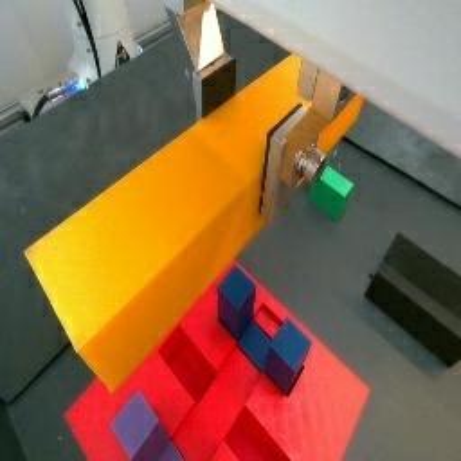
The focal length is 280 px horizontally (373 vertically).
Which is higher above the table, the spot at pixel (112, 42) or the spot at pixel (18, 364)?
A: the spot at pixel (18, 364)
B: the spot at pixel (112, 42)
B
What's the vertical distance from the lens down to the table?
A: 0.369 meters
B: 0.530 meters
A
